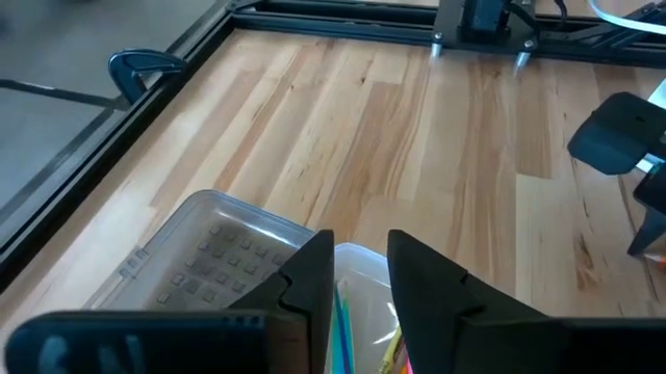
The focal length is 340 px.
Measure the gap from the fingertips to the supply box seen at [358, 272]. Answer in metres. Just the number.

0.173

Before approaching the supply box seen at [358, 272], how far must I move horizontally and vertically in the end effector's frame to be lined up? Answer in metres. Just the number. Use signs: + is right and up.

[0.008, -0.102]

